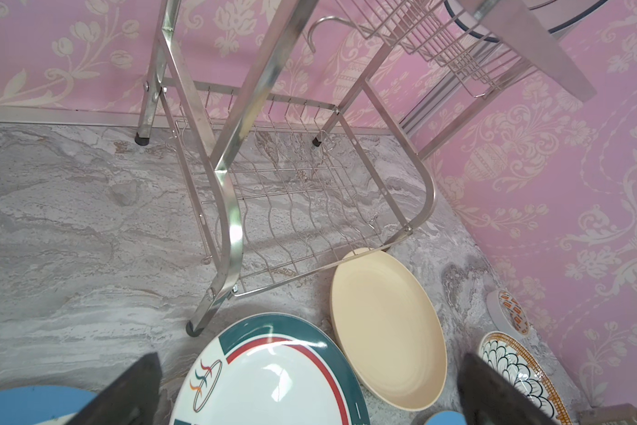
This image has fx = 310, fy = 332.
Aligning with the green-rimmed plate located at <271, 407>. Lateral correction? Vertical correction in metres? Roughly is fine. 0.03 m left, 0.22 m down
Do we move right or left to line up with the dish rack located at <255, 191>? left
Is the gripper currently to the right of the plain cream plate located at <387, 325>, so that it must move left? no
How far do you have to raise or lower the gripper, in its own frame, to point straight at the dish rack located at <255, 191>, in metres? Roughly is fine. 0.11 m down
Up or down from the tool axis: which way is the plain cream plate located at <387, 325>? down
